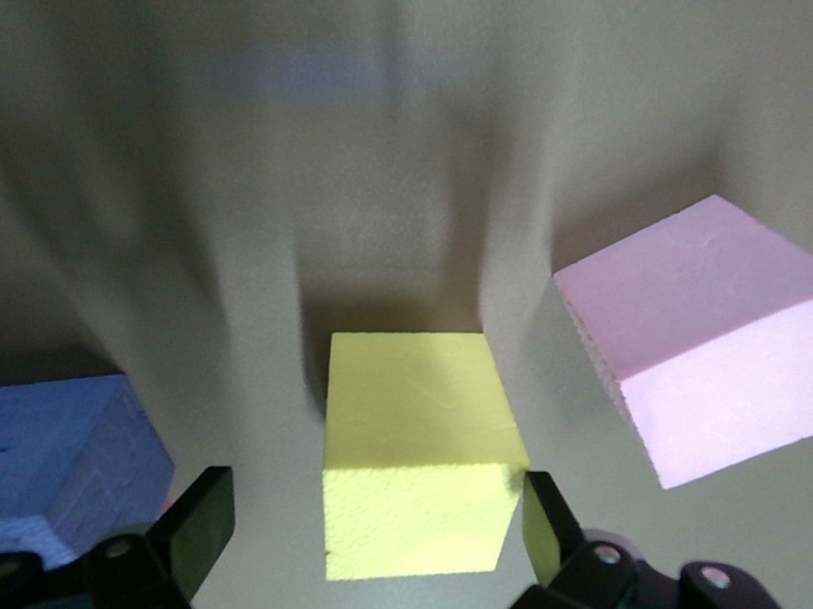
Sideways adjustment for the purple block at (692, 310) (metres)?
0.090 metres right, roughly.
